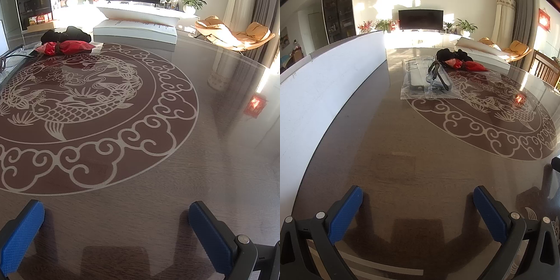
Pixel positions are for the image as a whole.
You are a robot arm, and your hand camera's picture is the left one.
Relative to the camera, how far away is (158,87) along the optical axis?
21.4 cm

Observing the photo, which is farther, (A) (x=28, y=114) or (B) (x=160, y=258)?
(A) (x=28, y=114)

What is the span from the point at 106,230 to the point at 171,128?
0.363ft

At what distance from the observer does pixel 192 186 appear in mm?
128

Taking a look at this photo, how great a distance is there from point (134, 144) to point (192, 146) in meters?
0.054

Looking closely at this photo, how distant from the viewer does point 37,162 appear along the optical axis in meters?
0.124

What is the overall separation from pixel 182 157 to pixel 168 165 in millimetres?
17

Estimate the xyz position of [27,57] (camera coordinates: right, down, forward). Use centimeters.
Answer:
(-20.6, -16.4, 24.6)

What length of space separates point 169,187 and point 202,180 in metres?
0.031

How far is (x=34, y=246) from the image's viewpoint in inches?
3.21

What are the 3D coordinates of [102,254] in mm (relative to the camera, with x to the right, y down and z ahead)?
(-22, 72, 88)

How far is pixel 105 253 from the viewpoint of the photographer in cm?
8.9

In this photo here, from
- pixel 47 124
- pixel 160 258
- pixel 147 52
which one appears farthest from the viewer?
pixel 147 52

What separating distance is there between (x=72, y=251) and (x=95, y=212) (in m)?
0.032

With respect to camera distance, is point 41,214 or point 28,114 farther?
point 28,114

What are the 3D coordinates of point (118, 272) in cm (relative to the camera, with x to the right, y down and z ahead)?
(-1.0, 8.2, 8.2)

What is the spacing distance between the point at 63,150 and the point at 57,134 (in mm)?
21

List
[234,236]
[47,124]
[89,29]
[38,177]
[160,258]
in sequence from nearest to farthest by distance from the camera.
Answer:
[234,236] < [160,258] < [38,177] < [47,124] < [89,29]

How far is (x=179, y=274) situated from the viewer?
0.276 feet

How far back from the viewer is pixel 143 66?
250 millimetres

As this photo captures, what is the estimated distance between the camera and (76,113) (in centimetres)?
16.6

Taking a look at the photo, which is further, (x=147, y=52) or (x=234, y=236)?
(x=147, y=52)

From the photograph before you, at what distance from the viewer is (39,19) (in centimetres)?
202.3
